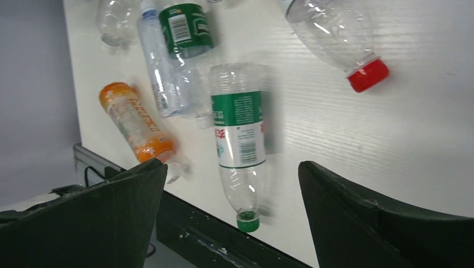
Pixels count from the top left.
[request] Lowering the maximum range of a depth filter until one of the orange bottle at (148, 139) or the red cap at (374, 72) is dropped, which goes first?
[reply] the orange bottle
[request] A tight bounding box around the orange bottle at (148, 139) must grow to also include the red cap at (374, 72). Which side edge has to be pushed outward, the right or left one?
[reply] right
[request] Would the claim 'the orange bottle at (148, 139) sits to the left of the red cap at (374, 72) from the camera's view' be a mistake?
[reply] no
